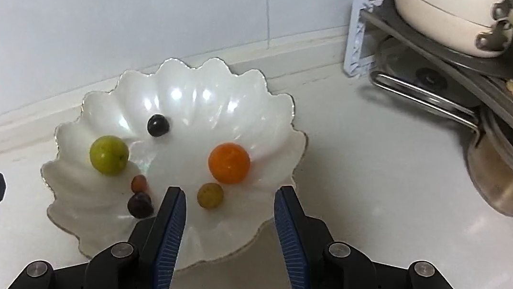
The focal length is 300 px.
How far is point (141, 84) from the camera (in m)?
0.39
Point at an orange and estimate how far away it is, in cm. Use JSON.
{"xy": [229, 161], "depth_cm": 30.2}
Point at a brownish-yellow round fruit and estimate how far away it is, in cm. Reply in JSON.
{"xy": [211, 193], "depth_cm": 28.8}
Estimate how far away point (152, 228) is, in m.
0.09
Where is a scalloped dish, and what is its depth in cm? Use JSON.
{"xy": [211, 106], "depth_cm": 38.8}
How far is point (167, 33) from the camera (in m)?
0.38
